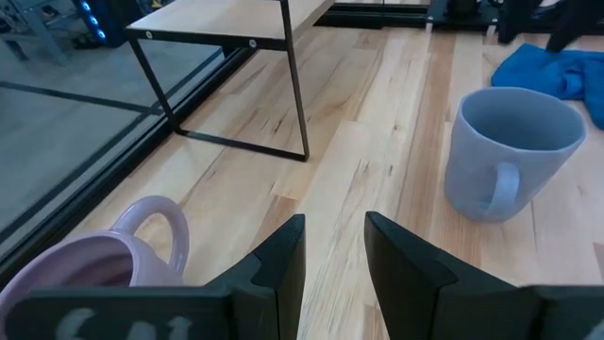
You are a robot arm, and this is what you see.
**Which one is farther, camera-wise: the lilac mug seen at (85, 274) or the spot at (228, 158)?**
The spot at (228, 158).

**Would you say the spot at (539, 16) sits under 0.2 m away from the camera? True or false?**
False.

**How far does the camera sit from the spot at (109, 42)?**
2.88 m.

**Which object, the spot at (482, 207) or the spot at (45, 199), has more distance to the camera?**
The spot at (45, 199).

